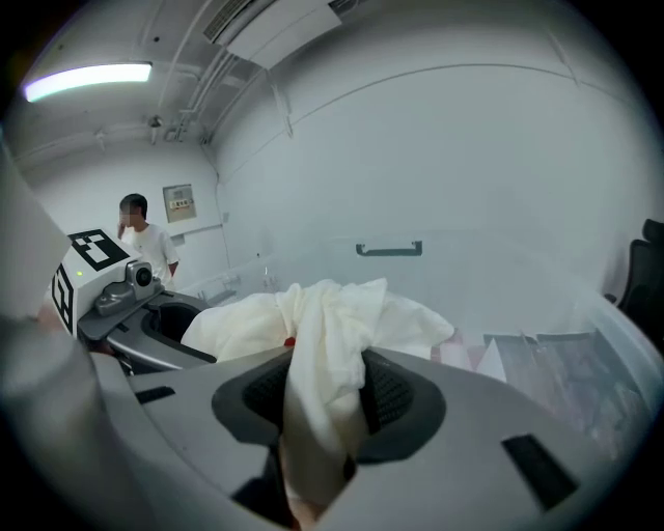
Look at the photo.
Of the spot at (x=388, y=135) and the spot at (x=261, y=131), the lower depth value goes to the spot at (x=388, y=135).
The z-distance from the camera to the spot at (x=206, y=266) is 2.13 m.
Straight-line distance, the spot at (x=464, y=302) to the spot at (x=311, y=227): 1.34 m.
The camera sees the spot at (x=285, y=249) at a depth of 1.74 m.
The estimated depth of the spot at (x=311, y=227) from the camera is 1.46 m.
